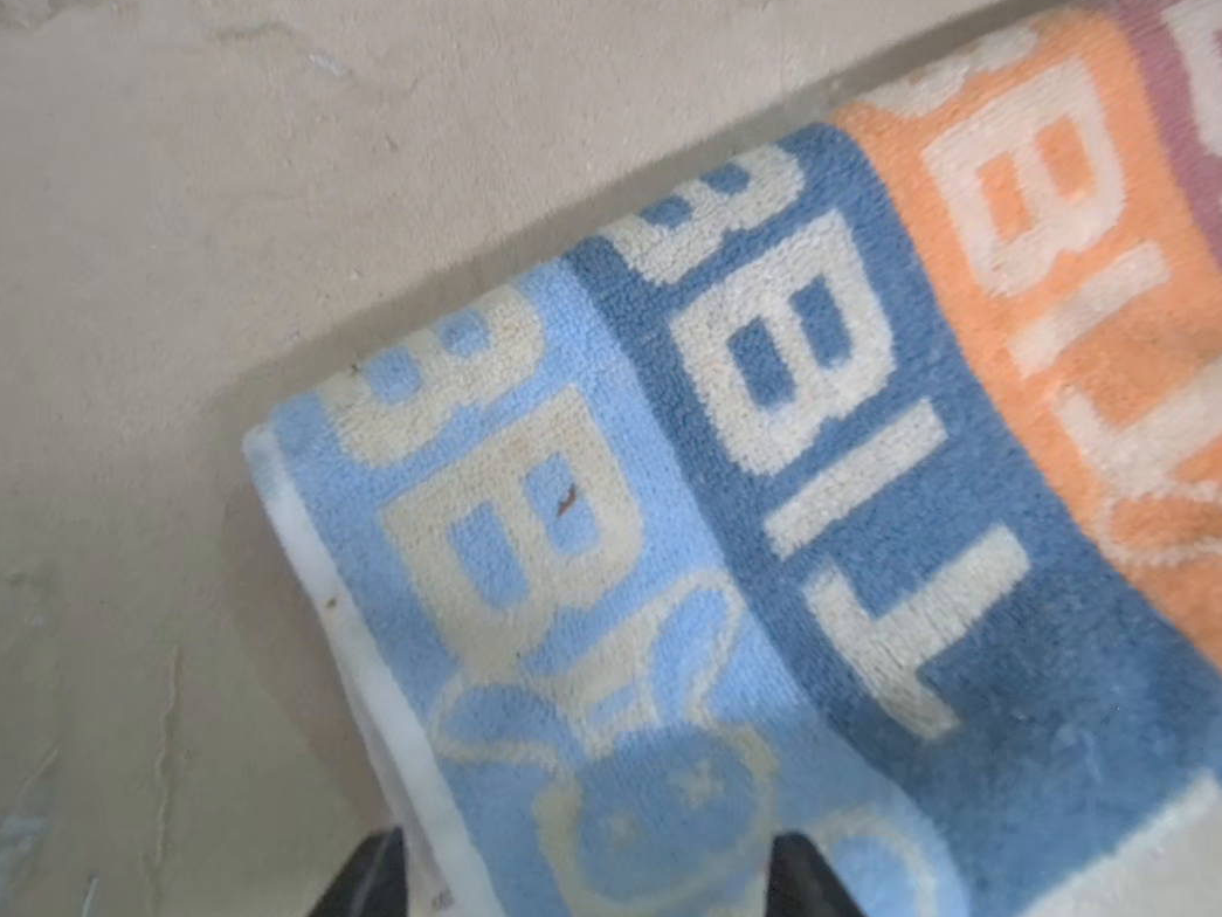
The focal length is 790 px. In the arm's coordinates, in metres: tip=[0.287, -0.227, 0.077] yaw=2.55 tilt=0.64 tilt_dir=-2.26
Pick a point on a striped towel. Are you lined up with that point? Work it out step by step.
Striped towel: pixel (909, 500)
Spot straight below the gripper: (563, 703)
Offset right in the image: about 0.070 m
Offset up in the image: about 0.032 m
Image right, in the arm's axes = (cos(yaw), sin(yaw)) = (cos(2.55), sin(2.55)) = (-0.830, 0.558)
Image up, in the arm's axes = (-sin(yaw), cos(yaw)) = (-0.558, -0.830)
Move = offset right * image right + offset up * image up = 0.070 * (-0.830, 0.558) + 0.032 * (-0.558, -0.830) = (-0.076, 0.013) m
Target = tip + move = (0.287, -0.227) + (-0.076, 0.013) = (0.211, -0.214) m
Length of the move = sqrt((-0.076)^2 + 0.013^2) = 0.077 m
Lined up (within 0.02 m)? 0.077 >= 0.02, so no
